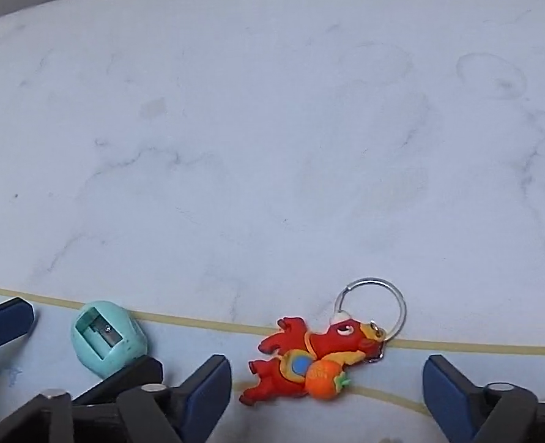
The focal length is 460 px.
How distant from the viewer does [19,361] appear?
203mm

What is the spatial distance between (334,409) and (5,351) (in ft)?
0.57

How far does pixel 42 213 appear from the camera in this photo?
0.25 metres

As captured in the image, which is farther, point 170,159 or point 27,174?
point 27,174

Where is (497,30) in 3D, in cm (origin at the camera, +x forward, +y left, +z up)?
(27.4, -15.3, 13.8)

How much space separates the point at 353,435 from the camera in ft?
0.53

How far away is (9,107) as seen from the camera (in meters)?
0.32

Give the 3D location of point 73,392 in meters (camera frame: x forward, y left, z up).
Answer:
(0.190, 0.095, -0.077)

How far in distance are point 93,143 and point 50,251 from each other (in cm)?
7.7

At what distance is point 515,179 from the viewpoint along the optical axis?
0.684ft

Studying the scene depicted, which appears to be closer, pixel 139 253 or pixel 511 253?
pixel 511 253

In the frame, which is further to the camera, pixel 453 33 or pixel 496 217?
pixel 453 33

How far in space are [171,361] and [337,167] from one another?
12.4cm

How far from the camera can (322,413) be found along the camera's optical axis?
0.551 ft

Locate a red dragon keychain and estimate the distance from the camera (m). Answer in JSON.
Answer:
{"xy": [311, 364], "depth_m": 0.165}

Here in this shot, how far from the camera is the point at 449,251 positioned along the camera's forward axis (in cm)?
19.4

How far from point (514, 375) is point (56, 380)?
0.680 feet

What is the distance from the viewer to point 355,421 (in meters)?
0.16
